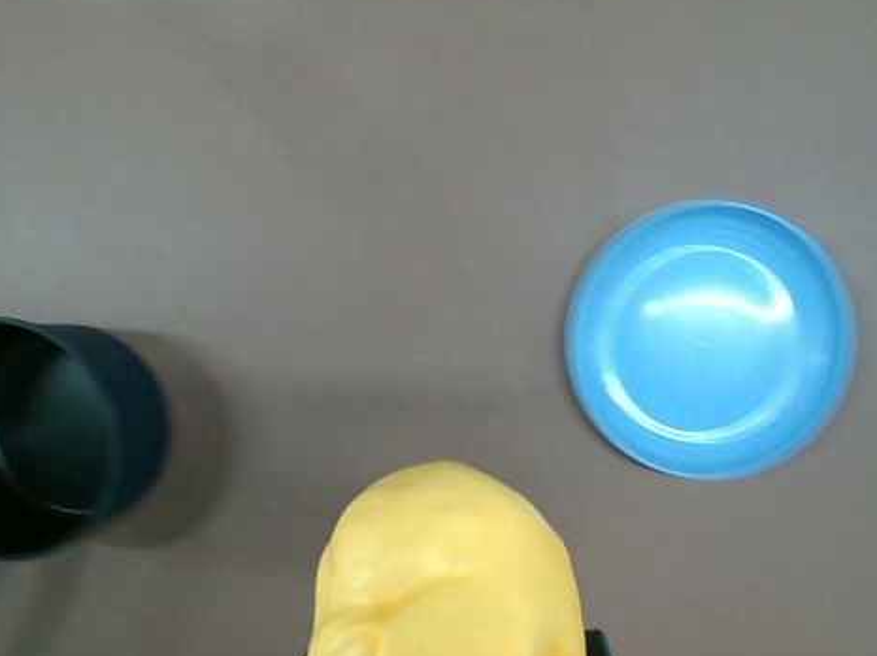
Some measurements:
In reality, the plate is 204 millimeters wide.
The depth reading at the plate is 533 millimeters.
